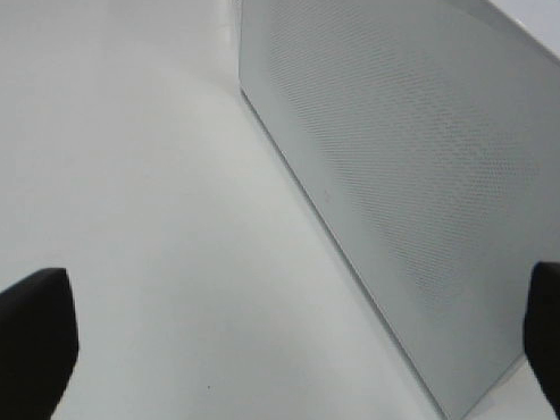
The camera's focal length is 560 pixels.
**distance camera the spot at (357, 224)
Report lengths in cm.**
38.9cm

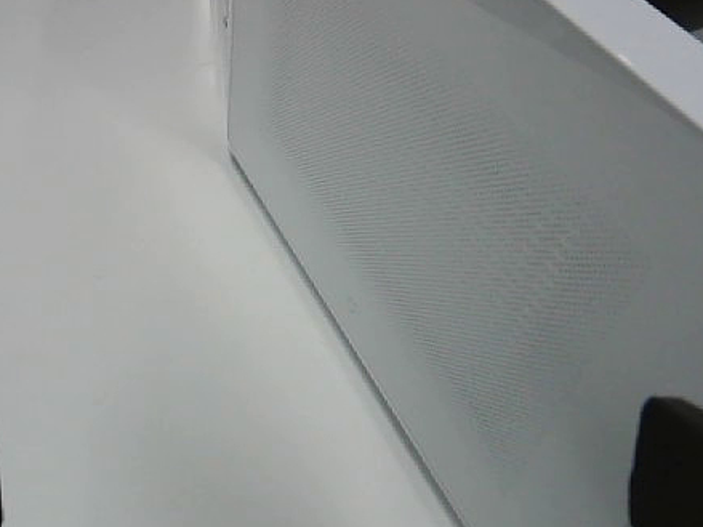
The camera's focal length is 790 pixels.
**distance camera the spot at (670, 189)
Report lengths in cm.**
21.3cm

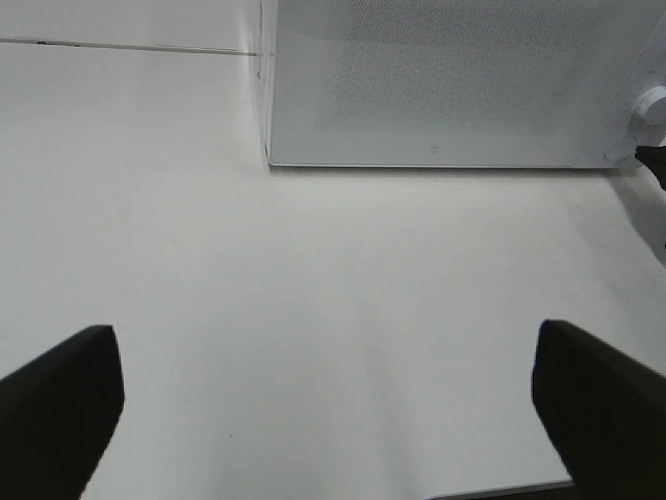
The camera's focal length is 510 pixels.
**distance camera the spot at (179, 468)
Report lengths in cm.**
33.1cm

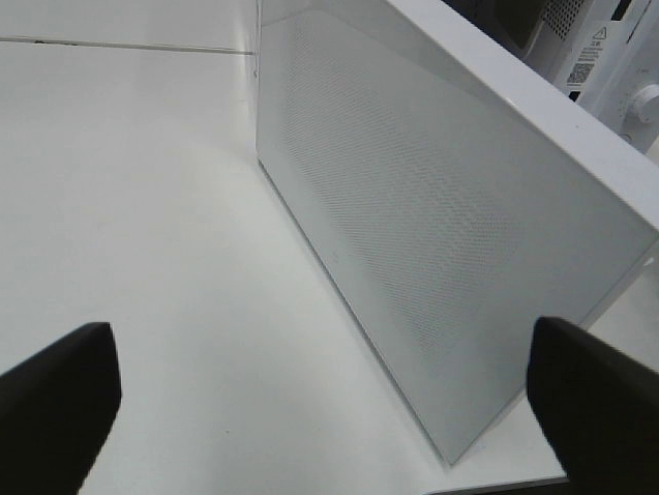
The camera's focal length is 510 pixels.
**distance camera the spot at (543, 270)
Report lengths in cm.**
22.3cm

